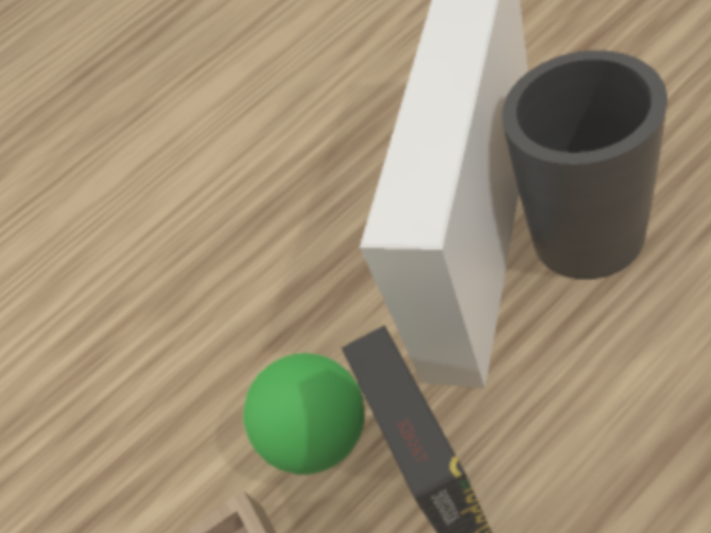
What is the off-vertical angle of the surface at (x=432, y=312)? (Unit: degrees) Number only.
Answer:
0
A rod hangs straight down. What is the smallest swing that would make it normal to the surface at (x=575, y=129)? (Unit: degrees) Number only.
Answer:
87
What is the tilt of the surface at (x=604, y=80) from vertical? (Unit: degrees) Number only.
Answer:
2
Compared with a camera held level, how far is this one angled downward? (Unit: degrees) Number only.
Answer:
50
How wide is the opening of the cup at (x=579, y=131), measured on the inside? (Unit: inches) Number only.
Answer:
1.6
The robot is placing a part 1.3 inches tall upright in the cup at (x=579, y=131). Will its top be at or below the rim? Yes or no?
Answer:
Yes.
